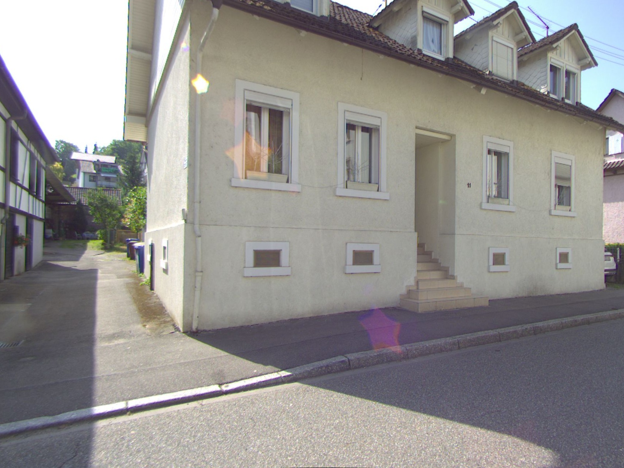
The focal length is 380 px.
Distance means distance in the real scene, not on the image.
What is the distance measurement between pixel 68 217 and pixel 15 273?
114 feet

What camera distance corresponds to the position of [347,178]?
28.4 feet

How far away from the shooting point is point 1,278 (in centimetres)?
1171

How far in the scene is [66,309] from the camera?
8009 mm

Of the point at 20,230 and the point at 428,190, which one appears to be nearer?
the point at 428,190

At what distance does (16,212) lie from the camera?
14.0m

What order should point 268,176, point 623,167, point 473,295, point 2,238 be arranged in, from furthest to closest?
point 623,167
point 2,238
point 473,295
point 268,176

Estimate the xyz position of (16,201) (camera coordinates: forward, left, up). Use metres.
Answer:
(13.76, 10.15, 1.08)

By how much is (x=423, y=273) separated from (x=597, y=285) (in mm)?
7676

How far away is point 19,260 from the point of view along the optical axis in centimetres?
1470

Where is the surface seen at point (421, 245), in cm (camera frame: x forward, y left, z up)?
(1003, -290, -30)

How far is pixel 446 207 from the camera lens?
9.37 meters

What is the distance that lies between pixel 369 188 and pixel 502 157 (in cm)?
473

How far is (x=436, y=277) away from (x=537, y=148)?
532cm

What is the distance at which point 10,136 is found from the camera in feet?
42.2

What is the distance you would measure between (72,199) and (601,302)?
4832cm

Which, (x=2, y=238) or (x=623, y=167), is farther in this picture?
(x=623, y=167)

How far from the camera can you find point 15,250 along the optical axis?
13999mm

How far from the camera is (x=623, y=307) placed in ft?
29.2

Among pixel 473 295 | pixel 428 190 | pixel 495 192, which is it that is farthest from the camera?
pixel 495 192

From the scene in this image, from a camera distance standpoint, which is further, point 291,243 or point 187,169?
point 291,243

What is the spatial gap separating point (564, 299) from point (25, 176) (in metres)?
18.6

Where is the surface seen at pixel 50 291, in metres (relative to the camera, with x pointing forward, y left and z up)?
(9.83, 6.47, -1.38)
